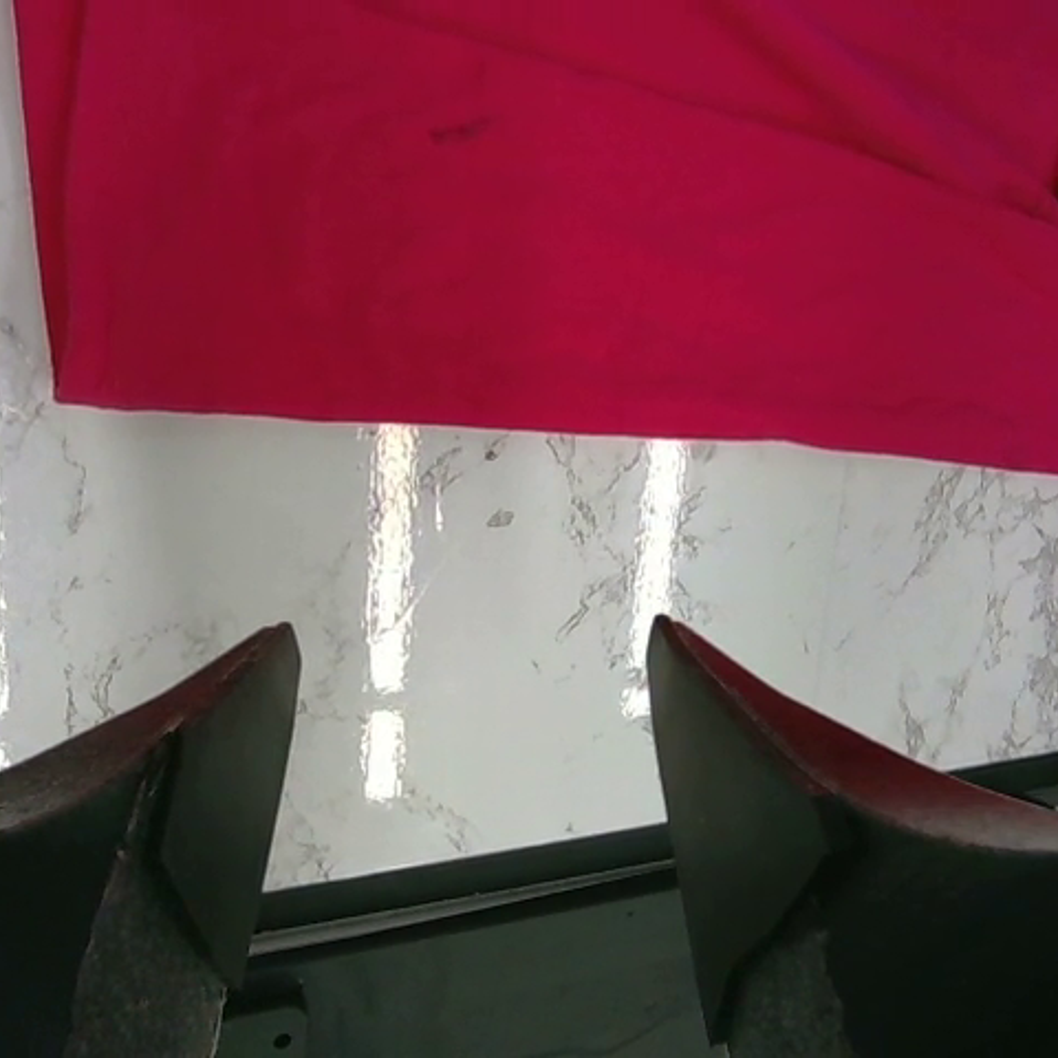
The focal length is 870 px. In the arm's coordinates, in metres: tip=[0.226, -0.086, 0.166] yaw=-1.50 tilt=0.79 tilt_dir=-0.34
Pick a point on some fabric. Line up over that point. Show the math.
Fabric: at (869, 225)
Going straight down, the gripper lands at: (297, 515)
Error right in the picture ≈ 0.239 m
Error up in the picture ≈ 0.108 m
Picture right, in the arm's axes = (cos(yaw), sin(yaw)) = (cos(-1.50), sin(-1.50)) = (0.071, -0.997)
Picture up, in the arm's axes = (-sin(yaw), cos(yaw)) = (0.997, 0.071)
Move = error right · picture right + error up · picture up = 0.239 · (0.071, -0.997) + 0.108 · (0.997, 0.071) = (0.125, -0.231) m
Target = tip + move = (0.226, -0.086) + (0.125, -0.231) = (0.351, -0.317) m
Length of the move = √(0.125² + (-0.231)²) = 0.263 m
Lined up before moving (within 0.02 m)? 0.263 ≥ 0.02, so no
